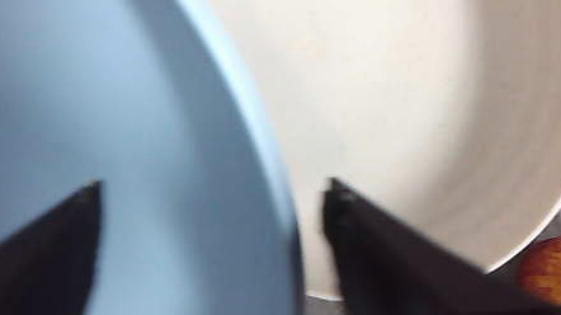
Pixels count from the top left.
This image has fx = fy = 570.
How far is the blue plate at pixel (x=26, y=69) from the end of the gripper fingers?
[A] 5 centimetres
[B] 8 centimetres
[B] 8 centimetres
